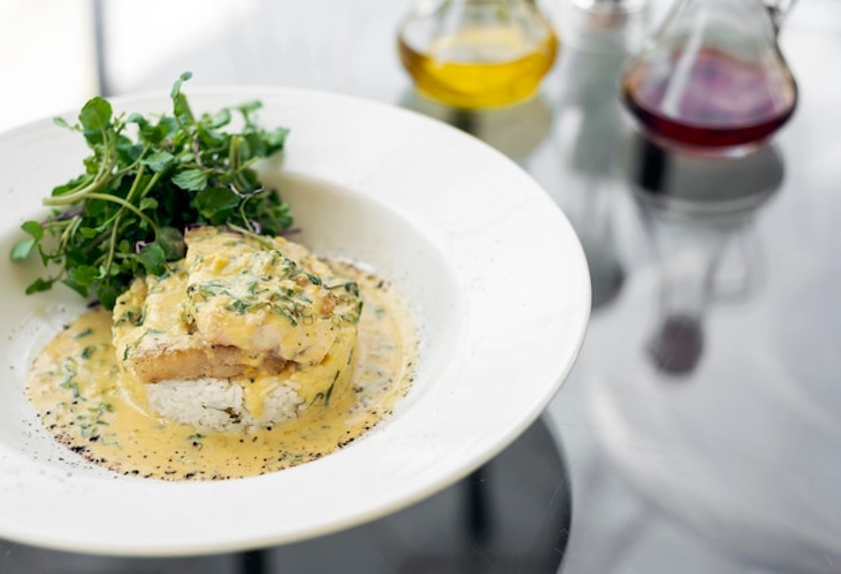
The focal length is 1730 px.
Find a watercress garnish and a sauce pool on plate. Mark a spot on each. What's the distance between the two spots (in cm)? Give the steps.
Watercress garnish: pixel (151, 194), depth ≈ 74.1 cm
Sauce pool on plate: pixel (191, 452), depth ≈ 67.8 cm
Offset across the image ≈ 10.8 cm
Depth offset = 74.1 − 67.8 = 6.3 cm
Total distance = √(offset across the image² + depth offset²) = √(10.8² + 6.3²) = 12.5 cm
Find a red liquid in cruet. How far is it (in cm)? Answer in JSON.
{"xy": [714, 101], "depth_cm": 85.4}
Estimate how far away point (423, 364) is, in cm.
71.7
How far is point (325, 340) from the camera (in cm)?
67.9
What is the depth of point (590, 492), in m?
0.683
